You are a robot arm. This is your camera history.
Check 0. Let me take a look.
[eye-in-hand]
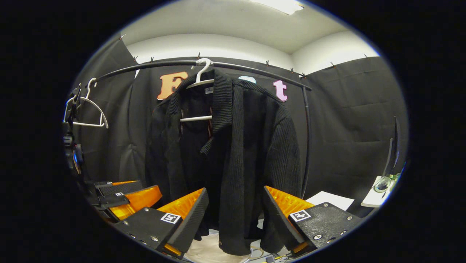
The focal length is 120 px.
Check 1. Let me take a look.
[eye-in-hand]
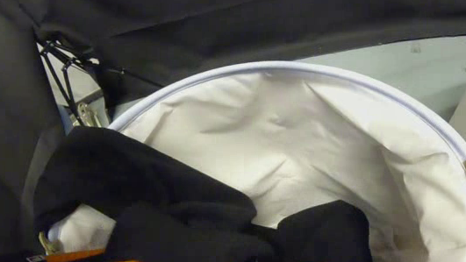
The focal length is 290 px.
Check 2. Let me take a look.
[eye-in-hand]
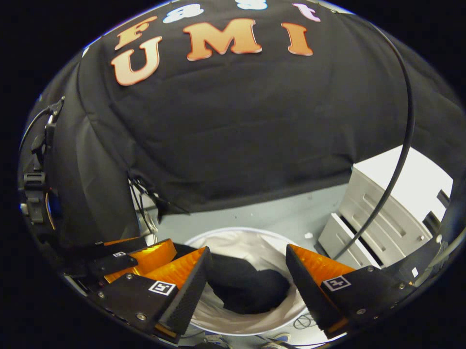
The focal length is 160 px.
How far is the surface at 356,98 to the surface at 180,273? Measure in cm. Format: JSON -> {"estimate_cm": 131.9}
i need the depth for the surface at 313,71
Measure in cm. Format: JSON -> {"estimate_cm": 63.5}
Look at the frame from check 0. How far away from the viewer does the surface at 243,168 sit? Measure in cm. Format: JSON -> {"estimate_cm": 19.8}
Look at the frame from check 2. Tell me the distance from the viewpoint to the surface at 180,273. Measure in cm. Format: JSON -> {"estimate_cm": 9.1}
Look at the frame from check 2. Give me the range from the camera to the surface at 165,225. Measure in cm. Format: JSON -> {"estimate_cm": 108.8}
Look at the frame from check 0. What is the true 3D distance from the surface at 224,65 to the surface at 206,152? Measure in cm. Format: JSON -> {"estimate_cm": 28.0}
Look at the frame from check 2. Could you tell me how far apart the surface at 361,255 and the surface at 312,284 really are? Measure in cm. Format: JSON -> {"estimate_cm": 56.2}
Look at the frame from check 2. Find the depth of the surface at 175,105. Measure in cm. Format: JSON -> {"estimate_cm": 71.5}
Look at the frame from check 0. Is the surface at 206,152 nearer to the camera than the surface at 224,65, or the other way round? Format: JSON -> {"estimate": "surface at 206,152"}
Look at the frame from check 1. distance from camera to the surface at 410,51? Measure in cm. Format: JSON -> {"estimate_cm": 75.4}
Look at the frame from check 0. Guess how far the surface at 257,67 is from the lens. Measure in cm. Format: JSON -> {"estimate_cm": 114.6}
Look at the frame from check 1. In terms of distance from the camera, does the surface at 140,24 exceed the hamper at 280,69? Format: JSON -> {"estimate": true}
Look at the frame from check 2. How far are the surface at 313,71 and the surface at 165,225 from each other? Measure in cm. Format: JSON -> {"estimate_cm": 156.9}
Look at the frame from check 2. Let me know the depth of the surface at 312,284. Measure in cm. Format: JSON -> {"estimate_cm": 6.4}
